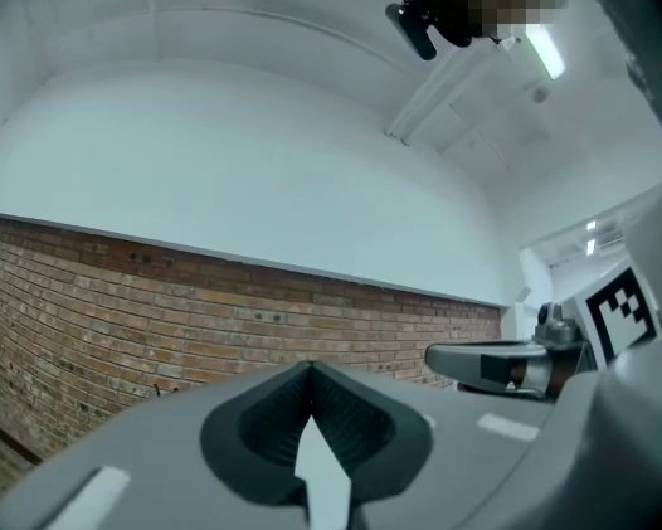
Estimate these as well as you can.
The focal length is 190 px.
Comparing point <168, 224> and point <302, 372>, the more distant object is point <168, 224>.
From point <302, 372> to point <170, 204> it is 88.8 cm.
The distance from point <168, 224> to point <335, 287> is 82.7 cm.
The depth of point <170, 204> is 61.6 cm.
